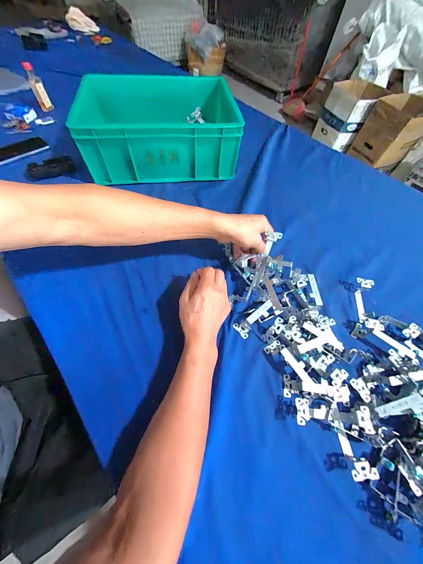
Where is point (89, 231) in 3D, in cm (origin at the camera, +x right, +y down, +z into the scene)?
(-16.8, -6.9, 29.0)

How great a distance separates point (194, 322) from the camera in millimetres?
330

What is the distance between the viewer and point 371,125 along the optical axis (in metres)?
1.58

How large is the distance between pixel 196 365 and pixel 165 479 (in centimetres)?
12.3

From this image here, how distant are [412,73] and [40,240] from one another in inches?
110.18

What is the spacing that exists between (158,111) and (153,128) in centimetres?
28.0

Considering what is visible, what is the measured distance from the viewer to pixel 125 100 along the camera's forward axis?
63.1 centimetres

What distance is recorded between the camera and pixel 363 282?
0.42 m

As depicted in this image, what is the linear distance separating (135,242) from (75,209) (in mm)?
90

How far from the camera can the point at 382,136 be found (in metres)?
1.54

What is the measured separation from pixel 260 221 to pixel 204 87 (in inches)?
21.48

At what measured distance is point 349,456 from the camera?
29.8 centimetres

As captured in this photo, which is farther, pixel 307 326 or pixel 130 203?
pixel 307 326

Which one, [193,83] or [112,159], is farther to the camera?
[193,83]

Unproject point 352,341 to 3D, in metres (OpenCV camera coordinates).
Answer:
(0.258, 0.109, 0.387)

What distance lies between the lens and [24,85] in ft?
2.66

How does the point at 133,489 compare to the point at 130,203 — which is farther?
the point at 130,203

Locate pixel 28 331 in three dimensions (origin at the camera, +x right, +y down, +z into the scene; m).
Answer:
(-0.411, 0.112, 0.473)

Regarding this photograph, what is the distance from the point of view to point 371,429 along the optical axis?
29.4 centimetres

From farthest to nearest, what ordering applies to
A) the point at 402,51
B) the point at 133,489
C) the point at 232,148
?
the point at 402,51 > the point at 232,148 > the point at 133,489

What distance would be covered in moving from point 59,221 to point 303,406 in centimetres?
41.6

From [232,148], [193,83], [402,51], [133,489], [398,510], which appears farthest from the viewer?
[402,51]

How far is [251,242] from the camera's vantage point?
39.7 centimetres
